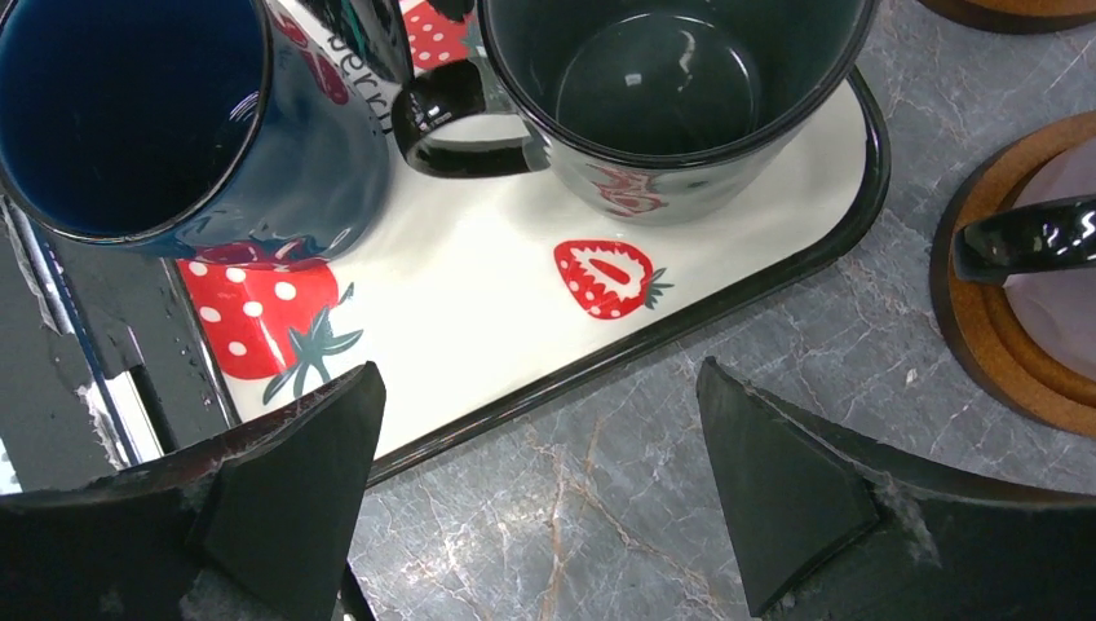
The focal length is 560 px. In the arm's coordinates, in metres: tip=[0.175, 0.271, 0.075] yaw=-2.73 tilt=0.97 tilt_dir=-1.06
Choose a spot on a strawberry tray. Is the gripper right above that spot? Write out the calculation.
Strawberry tray: pixel (500, 294)
Spot straight below the gripper: (560, 370)
Offset right in the image ≈ -0.025 m
Offset up in the image ≈ 0.030 m
Image right, in the arm's axes = (cos(yaw), sin(yaw)) = (cos(-2.73), sin(-2.73)) = (-0.916, -0.400)
Image up, in the arm's axes = (-sin(yaw), cos(yaw)) = (0.400, -0.916)
Move = offset right * image right + offset up * image up = -0.025 * (-0.916, -0.400) + 0.030 * (0.400, -0.916) = (0.035, -0.017) m
New position = tip + move = (0.175, 0.271) + (0.035, -0.017) = (0.210, 0.254) m
Length of the move = sqrt(0.035^2 + (-0.017)^2) = 0.039 m
Lined up (within 0.02 m)? 0.039 >= 0.02, so no
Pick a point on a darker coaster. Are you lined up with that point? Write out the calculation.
Darker coaster: pixel (1017, 374)
Spot straight below the gripper: (560, 370)
Offset right in the image ≈ 0.150 m
Offset up in the image ≈ 0.000 m
Image right, in the arm's axes = (cos(yaw), sin(yaw)) = (cos(-2.73), sin(-2.73)) = (-0.916, -0.400)
Image up, in the arm's axes = (-sin(yaw), cos(yaw)) = (0.400, -0.916)
Move = offset right * image right + offset up * image up = 0.150 * (-0.916, -0.400) + 0.000 * (0.400, -0.916) = (-0.137, -0.060) m
New position = tip + move = (0.175, 0.271) + (-0.137, -0.060) = (0.038, 0.211) m
Length of the move = sqrt((-0.137)^2 + (-0.060)^2) = 0.150 m
Lined up (within 0.02 m)? 0.150 >= 0.02, so no
